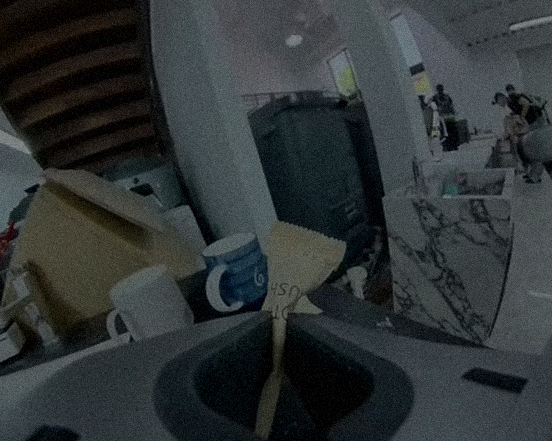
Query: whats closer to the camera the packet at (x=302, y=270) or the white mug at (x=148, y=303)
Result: packet
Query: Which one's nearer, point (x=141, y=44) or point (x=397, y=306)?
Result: point (x=397, y=306)
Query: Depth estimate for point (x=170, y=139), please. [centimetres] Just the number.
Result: 213.4
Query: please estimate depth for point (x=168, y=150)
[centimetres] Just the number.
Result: 214.1
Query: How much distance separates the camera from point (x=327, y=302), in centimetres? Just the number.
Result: 23.1
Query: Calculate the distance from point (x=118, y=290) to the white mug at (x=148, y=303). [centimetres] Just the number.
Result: 4.6
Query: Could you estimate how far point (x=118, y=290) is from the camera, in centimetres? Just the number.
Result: 20.3
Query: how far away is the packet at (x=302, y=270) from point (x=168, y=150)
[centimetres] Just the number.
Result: 254.3
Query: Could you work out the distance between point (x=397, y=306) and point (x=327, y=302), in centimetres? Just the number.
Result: 90.7
